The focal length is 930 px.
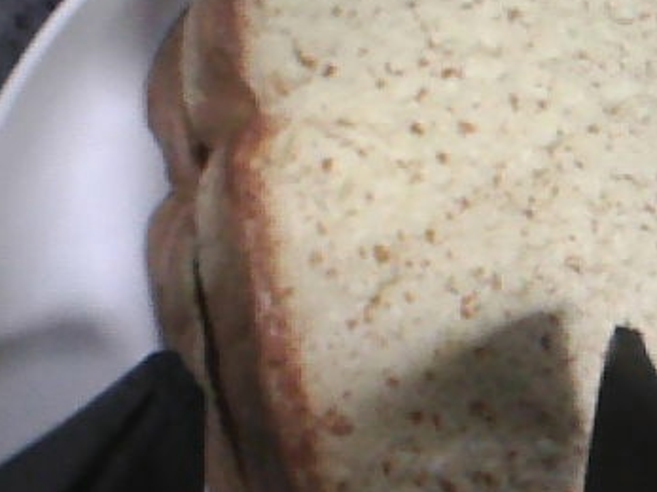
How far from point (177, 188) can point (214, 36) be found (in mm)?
31

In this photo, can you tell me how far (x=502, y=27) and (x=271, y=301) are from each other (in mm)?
54

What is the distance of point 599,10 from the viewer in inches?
5.55

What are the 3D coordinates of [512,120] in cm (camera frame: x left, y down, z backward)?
(-2.7, -1.8, -13.3)

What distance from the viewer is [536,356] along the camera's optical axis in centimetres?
13.0

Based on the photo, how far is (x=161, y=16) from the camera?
0.140m

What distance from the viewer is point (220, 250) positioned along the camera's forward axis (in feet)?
0.395

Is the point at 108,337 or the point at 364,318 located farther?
the point at 108,337

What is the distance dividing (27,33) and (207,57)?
0.040 metres

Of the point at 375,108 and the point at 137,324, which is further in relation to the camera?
the point at 137,324

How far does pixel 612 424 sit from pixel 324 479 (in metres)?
0.036

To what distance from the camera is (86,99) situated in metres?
0.137

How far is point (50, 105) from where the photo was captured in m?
0.131

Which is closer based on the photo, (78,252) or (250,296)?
(250,296)

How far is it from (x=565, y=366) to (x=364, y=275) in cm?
3.4

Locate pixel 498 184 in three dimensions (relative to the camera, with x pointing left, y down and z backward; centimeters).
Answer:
(-2.4, -0.9, -13.1)

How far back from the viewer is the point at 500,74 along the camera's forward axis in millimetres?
133

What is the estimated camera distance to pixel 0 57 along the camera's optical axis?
14.3cm

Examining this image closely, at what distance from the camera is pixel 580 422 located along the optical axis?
13.2cm

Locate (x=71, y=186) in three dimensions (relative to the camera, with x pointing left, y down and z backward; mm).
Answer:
(37, -9, -139)
